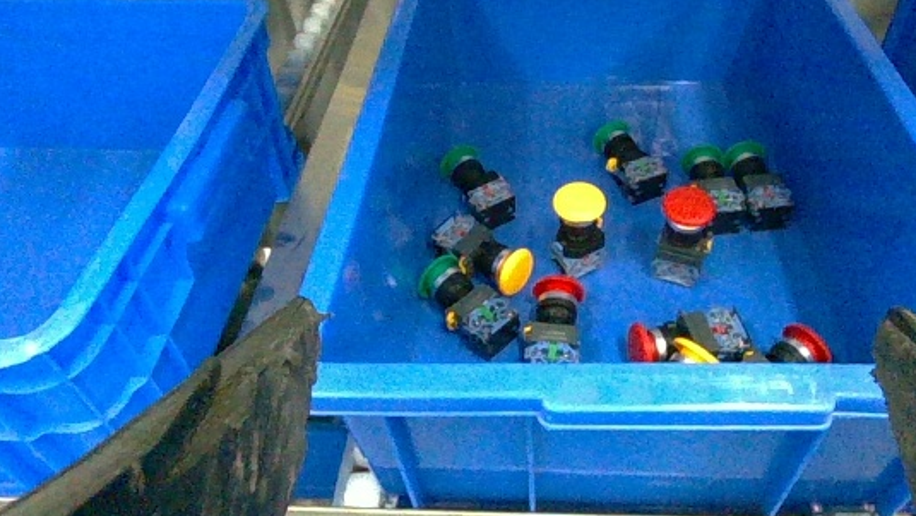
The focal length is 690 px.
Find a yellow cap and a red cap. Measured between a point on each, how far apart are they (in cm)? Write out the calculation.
Yellow cap: at (581, 201), depth ≈ 53.5 cm
Red cap: at (687, 204), depth ≈ 52.5 cm
Difference across the image ≈ 8.1 cm
Depth difference = 53.5 − 52.5 = 1.0 cm
Distance = √(difference across the image² + depth difference²) = √(8.1² + 1.0²) = 8.2 cm
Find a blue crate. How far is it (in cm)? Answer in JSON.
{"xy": [731, 52], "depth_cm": 73.6}
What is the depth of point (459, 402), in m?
0.300
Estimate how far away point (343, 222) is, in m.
0.373
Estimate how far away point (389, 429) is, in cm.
32.6
